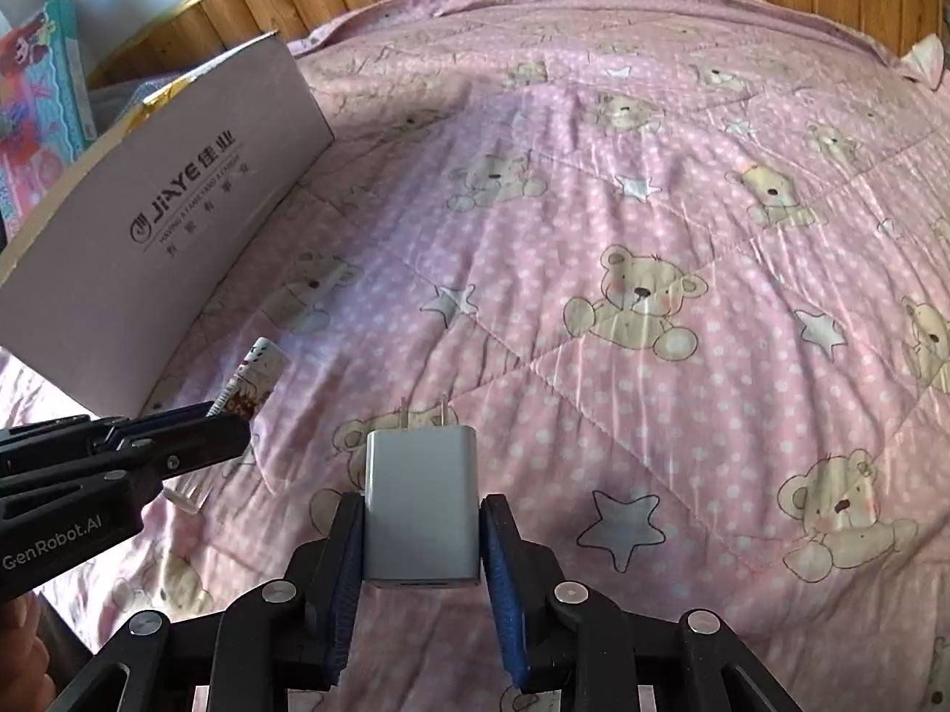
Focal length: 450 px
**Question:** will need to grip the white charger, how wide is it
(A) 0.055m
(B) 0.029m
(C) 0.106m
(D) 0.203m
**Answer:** B

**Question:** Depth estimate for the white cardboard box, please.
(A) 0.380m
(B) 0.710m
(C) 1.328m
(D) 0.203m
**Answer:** D

